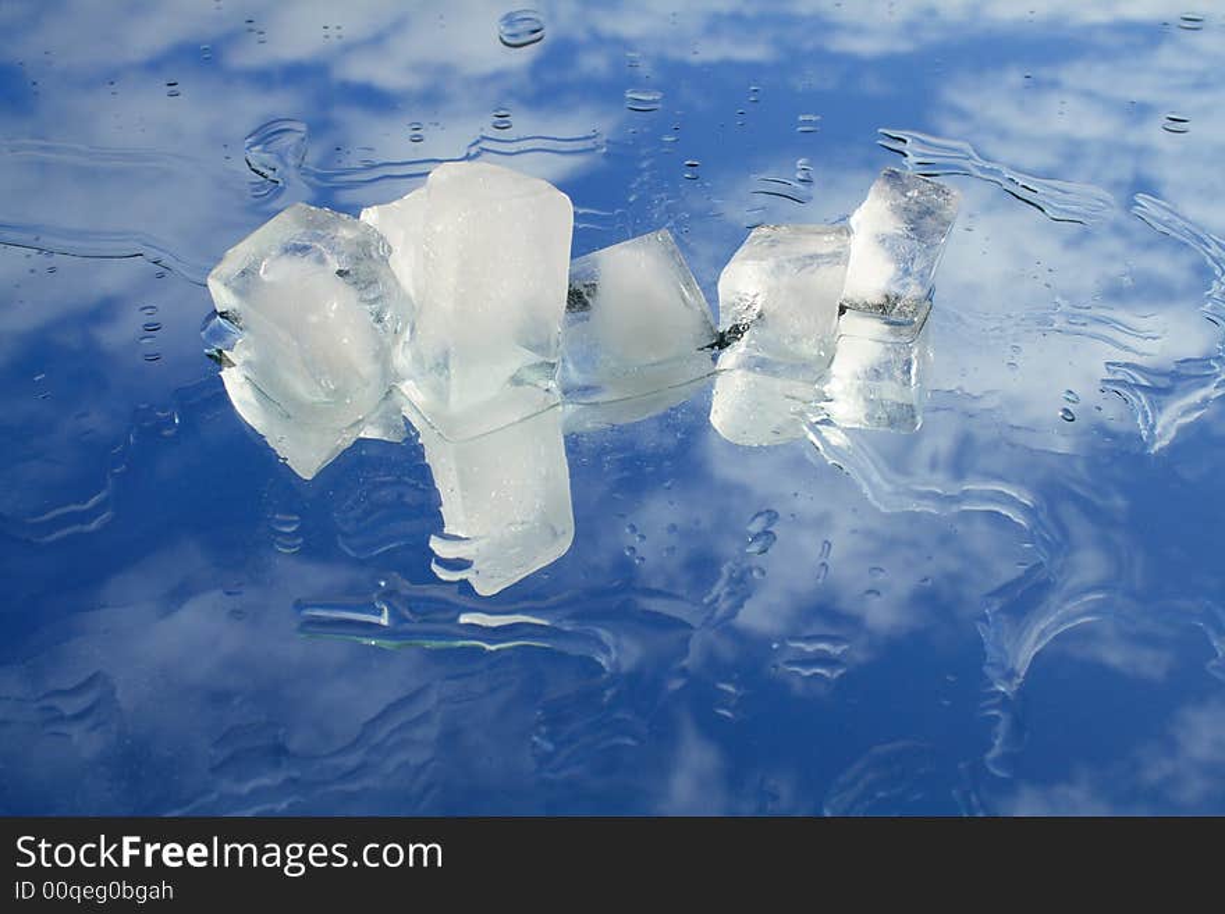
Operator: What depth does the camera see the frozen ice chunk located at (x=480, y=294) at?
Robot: Roughly 0.328 metres.
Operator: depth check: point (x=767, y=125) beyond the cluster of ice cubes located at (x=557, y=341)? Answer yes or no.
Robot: Yes.
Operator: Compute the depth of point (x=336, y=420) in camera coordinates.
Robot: Roughly 0.331 metres.
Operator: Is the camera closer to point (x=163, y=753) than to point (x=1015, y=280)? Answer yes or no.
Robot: Yes.
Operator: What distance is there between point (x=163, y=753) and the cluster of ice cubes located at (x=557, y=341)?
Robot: Roughly 0.097 metres.
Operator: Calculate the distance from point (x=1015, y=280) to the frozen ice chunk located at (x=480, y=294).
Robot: Roughly 0.103 metres.
